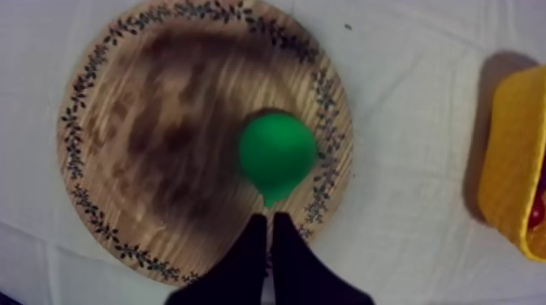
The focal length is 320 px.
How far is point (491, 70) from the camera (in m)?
0.31
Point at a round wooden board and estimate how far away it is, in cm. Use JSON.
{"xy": [162, 122], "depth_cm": 28.8}
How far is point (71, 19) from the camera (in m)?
0.27
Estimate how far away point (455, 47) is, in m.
0.30
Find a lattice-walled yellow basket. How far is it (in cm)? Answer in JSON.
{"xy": [508, 178], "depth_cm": 25.6}
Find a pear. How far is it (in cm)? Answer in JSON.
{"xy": [276, 152], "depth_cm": 24.6}
